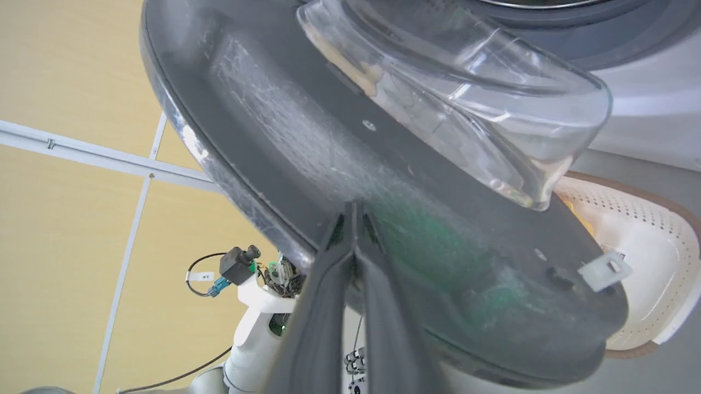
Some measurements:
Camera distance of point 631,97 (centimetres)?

Around 29.1 centimetres

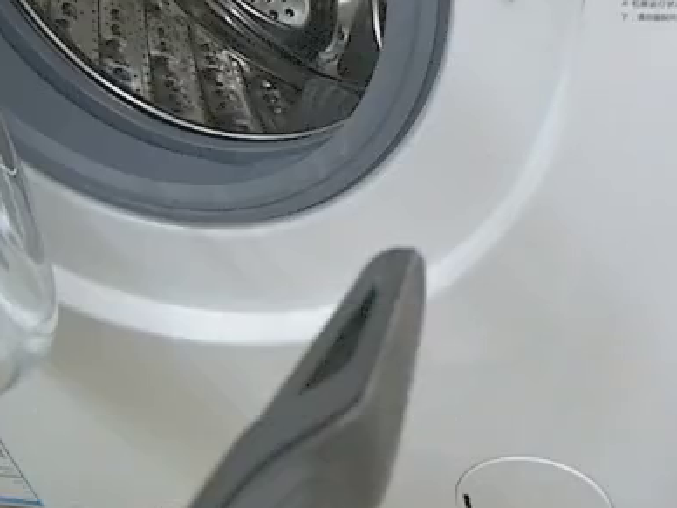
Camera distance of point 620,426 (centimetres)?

Around 52.4 centimetres

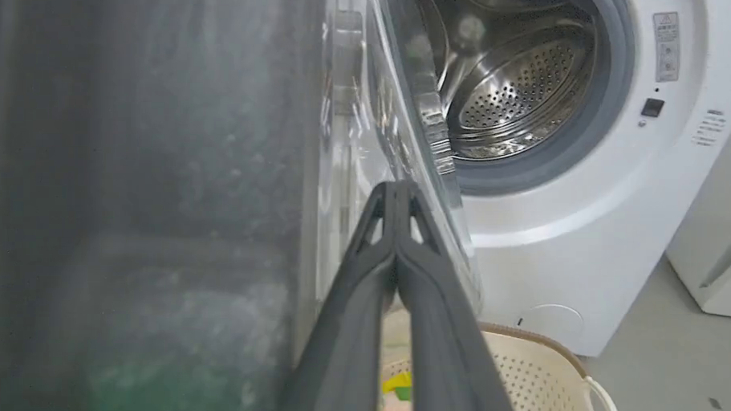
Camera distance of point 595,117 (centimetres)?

Around 46.2 centimetres

